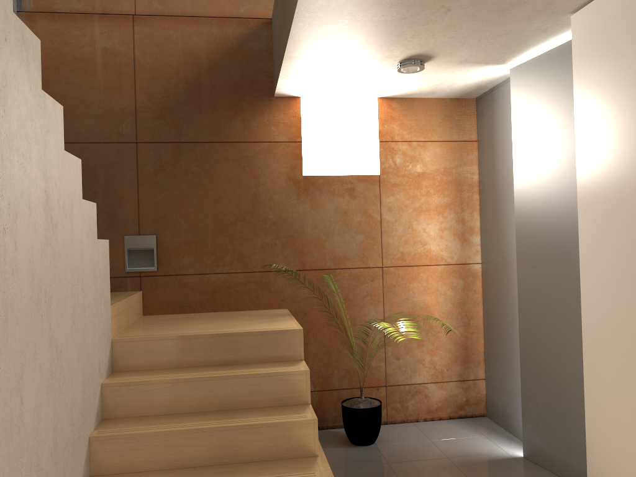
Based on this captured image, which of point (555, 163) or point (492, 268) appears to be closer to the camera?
point (555, 163)

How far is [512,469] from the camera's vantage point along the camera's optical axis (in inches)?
132

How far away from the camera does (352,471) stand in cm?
340

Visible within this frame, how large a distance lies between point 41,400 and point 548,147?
2892 mm

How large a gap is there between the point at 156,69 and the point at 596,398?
3500 millimetres

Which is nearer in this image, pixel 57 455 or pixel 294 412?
pixel 57 455

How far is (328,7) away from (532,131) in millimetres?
1534

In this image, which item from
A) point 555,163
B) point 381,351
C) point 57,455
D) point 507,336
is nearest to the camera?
point 57,455

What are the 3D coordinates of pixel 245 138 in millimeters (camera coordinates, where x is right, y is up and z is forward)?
(-545, 744, 4113)

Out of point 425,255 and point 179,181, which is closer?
point 179,181

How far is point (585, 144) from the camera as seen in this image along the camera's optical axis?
2.68 meters

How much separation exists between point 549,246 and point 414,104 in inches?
64.6

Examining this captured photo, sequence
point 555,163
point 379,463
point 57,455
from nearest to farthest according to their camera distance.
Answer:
point 57,455 → point 555,163 → point 379,463

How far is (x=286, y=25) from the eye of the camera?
10.1 feet

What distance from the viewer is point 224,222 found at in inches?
161

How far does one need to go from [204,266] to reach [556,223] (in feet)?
7.88

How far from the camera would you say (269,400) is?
9.41 ft

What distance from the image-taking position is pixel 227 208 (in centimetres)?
408

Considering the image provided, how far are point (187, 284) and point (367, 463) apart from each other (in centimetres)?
176

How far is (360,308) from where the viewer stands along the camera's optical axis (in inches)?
166

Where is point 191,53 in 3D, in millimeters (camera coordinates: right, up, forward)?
(-932, 1368, 4063)

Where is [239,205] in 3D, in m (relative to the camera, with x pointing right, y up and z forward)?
(-0.58, 0.24, 4.10)

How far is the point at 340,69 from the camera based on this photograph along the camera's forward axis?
3557 mm
